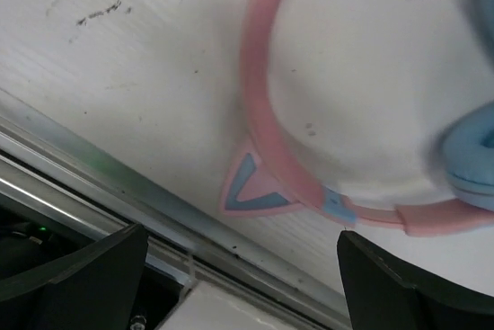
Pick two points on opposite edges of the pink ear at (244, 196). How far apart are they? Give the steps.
Physical size ≈ 3.5 cm
Edges: (224, 213), (272, 175)
Apparent size = sqrt((272 - 224)^2 + (213 - 175)^2) = 61 px
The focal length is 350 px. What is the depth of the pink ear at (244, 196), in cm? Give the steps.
Distance = focal length * physical size / apparent size = 350 * 3.5 / 61 = 20.1 cm
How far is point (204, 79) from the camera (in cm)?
19.1
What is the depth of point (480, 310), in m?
0.06
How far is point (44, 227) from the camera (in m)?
0.22
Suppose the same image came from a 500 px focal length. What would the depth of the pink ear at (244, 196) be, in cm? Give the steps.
Distance = focal length * physical size / apparent size = 500 * 3.5 / 61 = 28.7 cm
